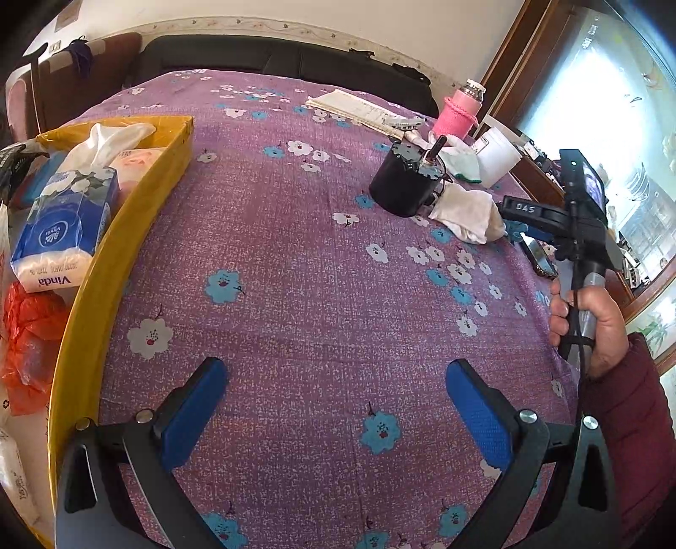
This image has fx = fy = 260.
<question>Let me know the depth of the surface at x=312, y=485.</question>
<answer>9.1cm.</answer>
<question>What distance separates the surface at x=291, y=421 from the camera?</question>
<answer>10.8cm.</answer>
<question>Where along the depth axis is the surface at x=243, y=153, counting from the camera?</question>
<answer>22.0cm.</answer>
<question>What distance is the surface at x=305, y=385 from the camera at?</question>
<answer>12.1cm.</answer>
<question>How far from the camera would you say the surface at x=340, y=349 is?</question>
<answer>14.0cm.</answer>
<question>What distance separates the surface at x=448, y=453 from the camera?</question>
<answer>11.7cm.</answer>
